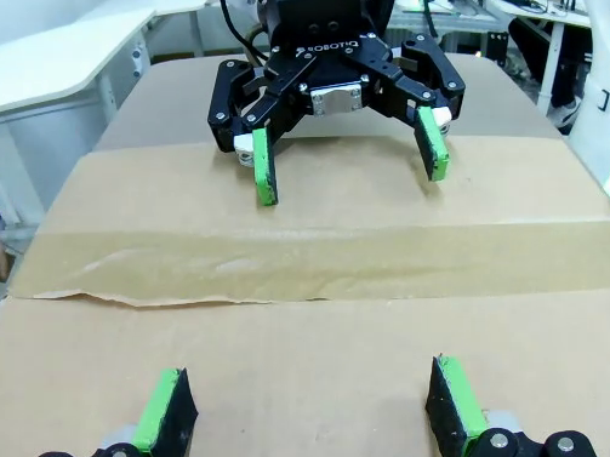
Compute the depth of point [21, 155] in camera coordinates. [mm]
~1531 millimetres
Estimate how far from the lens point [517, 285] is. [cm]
~18.7 centimetres
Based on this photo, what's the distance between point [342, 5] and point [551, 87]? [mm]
~1760 millimetres
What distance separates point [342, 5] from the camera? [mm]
~240 millimetres
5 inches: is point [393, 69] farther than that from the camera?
Yes
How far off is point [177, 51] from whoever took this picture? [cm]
~280.9 centimetres
